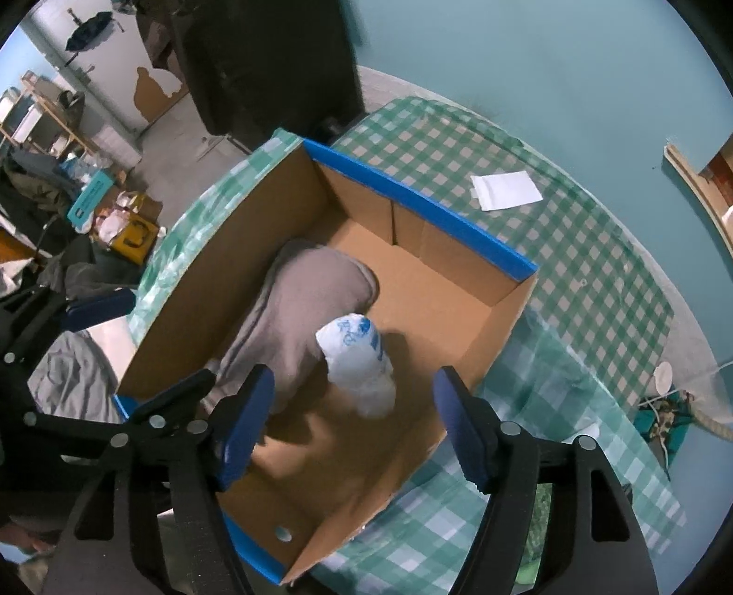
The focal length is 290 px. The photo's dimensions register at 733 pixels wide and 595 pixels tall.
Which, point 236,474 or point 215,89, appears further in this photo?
point 215,89

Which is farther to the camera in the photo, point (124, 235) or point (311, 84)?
point (124, 235)

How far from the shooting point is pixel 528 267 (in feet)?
0.568

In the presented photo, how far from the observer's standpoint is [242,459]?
7.3 centimetres

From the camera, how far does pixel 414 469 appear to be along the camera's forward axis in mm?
147

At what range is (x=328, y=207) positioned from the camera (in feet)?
1.073

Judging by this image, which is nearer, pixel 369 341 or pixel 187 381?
pixel 187 381

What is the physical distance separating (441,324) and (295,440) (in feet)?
0.621

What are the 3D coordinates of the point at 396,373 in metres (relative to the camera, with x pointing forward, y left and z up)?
(0.271, -0.030, -0.073)

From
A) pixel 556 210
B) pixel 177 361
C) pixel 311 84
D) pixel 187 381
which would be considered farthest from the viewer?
pixel 311 84

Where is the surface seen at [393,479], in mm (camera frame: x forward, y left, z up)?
(167, -20, -124)

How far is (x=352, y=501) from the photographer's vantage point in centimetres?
21.1

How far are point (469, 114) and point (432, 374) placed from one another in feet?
2.644

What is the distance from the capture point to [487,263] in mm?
210

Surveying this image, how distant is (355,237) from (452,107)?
72.7cm

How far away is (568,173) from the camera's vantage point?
62.0 cm

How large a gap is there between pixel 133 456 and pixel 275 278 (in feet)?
0.774

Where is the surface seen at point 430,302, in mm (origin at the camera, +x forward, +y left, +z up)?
(287, -65, -5)

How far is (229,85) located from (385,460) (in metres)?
0.939

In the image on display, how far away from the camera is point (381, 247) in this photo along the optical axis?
0.309 meters

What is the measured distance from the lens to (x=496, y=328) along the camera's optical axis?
0.197 metres

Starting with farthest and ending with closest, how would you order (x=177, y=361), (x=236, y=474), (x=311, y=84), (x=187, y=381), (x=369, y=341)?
(x=311, y=84)
(x=177, y=361)
(x=369, y=341)
(x=187, y=381)
(x=236, y=474)

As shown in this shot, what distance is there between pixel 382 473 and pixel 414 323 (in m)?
0.146
